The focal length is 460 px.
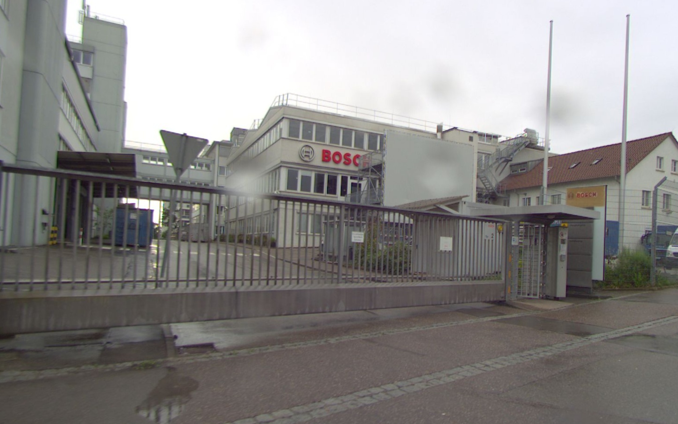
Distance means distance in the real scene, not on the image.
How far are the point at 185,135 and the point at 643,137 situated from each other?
4436 cm

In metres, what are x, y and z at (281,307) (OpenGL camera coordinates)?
(-0.98, -1.57, -7.89)

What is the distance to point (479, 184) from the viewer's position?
49251 mm

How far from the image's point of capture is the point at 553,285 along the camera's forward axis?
1280 cm

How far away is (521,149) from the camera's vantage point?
2085 inches

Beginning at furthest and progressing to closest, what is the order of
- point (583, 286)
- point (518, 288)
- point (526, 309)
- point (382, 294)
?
point (583, 286)
point (518, 288)
point (526, 309)
point (382, 294)

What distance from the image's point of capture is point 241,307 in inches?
294

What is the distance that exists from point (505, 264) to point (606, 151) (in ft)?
124

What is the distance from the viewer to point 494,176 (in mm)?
50103

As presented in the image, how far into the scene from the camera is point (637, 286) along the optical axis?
14.4m

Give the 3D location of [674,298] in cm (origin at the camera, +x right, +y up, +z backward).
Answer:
(911, -225, -1209)

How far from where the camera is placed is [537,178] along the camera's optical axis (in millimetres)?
47389

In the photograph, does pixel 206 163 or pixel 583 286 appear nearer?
pixel 583 286

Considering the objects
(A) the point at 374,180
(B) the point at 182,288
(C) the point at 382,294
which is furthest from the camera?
(A) the point at 374,180

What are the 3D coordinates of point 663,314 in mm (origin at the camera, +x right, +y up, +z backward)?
(7037, -2141, -9625)

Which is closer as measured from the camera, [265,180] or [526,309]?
[526,309]

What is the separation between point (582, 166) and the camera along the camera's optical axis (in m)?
42.4

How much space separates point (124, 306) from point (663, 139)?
44039mm

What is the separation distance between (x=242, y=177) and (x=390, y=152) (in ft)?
80.9

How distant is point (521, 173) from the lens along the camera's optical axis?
5025 cm

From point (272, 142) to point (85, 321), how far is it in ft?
129

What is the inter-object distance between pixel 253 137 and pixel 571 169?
32989 mm

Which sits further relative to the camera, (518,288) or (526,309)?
(518,288)
